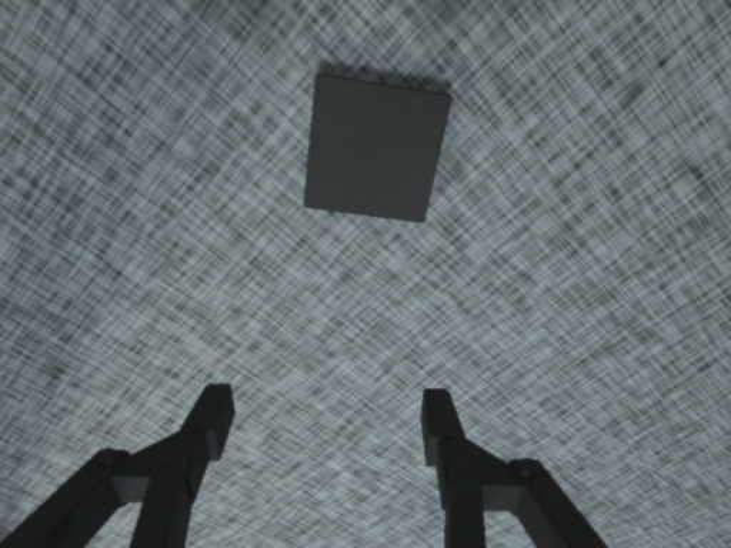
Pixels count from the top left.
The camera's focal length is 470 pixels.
**Is the point at (466, 374) further back in the scene than the tile at (373, 147)? Yes or no?**
yes

**Does the camera see the point at (273, 317) at a greater distance than the point at (531, 46)? Yes or no?**
yes

**Could you estimate how far the point at (494, 203) is from the camera? [cm] Roughly is fine.**
24 cm

